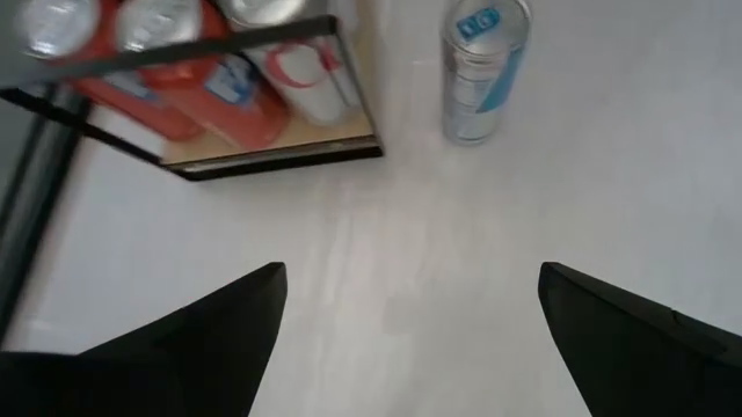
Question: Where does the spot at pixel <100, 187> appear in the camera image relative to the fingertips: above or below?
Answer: The spot at pixel <100, 187> appears above the fingertips in the camera image.

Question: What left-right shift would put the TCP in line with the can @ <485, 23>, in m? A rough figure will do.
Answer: Should be 0.05 m to the right.

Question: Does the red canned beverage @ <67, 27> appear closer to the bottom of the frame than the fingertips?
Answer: No.

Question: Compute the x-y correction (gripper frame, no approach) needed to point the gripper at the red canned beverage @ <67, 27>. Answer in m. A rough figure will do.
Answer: It's 0.18 m to the left and 0.08 m up.

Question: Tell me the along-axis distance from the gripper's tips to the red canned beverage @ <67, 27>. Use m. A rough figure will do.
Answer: Looks like 0.13 m.

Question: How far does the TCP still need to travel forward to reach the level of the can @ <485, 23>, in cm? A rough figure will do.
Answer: Looks like 14 cm.

